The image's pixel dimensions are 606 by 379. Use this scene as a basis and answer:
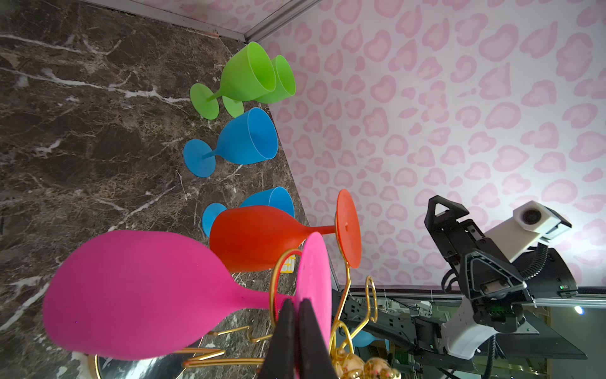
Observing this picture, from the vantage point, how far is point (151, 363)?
0.989 ft

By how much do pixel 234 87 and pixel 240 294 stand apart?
1.207 feet

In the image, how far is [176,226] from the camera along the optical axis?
37.5 cm

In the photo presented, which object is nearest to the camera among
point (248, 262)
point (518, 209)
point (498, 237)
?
point (248, 262)

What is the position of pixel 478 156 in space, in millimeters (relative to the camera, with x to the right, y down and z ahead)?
(542, -90, 621)

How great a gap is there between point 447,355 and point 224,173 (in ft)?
2.12

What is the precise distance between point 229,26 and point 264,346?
0.81 m

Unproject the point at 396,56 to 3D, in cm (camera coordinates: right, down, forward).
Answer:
(28.7, -35.1, 59.8)

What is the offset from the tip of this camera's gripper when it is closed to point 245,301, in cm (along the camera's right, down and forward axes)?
(-2.7, 0.9, 2.7)

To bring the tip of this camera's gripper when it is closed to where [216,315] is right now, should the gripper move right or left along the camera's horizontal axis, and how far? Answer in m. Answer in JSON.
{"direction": "left", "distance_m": 0.046}

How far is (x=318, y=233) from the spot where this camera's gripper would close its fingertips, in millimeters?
44

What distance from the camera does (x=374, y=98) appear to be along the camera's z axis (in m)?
0.66

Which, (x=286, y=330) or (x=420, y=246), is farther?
(x=420, y=246)

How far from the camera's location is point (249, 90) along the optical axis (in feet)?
1.29

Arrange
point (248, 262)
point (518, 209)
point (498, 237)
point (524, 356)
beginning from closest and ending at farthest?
point (248, 262) < point (518, 209) < point (498, 237) < point (524, 356)

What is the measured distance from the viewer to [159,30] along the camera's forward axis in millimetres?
409

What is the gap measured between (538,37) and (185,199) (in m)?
0.85

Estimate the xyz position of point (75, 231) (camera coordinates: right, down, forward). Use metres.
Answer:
(-0.272, 0.048, 0.263)

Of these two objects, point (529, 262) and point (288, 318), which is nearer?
point (288, 318)

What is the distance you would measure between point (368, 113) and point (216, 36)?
48.2 centimetres

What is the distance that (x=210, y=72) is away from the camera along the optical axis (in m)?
0.50

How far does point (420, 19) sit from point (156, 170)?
0.70 metres

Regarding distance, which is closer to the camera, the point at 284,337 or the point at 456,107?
the point at 284,337

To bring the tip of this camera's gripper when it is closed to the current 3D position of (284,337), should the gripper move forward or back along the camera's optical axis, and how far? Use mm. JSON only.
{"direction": "back", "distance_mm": 24}

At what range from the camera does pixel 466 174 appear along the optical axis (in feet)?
2.13

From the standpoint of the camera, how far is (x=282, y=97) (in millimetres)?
487

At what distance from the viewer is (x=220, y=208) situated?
0.46 m
